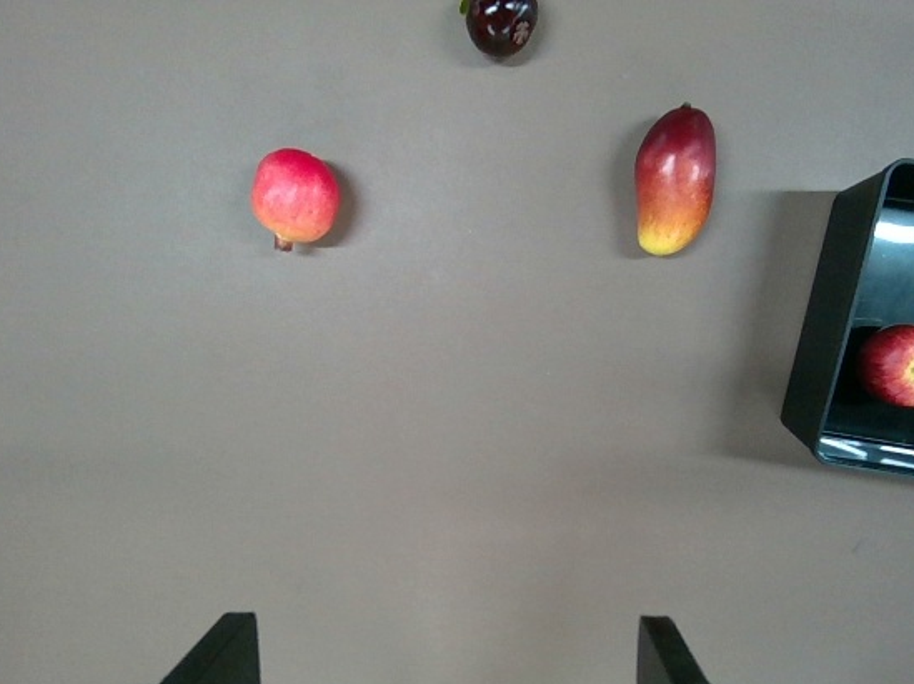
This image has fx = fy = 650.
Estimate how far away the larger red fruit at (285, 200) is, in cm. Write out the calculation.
True span: about 7.5 cm
Edges: (258, 219), (330, 171)
Apparent span = sqrt((330 - 258)^2 + (219 - 171)^2) = 87 px
Depth = focal length * true span / apparent span = 650 * 7.5 / 87 = 56.0 cm
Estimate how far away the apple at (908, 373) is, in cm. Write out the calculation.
True span: about 7.0 cm
Edges: (908, 325), (908, 406)
Apparent span = 406 - 325 = 81 px
Depth = focal length * true span / apparent span = 650 * 7.0 / 81 = 56.2 cm
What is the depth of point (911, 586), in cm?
64.9
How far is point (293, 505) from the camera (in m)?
0.68
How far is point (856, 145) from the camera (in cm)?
57.2
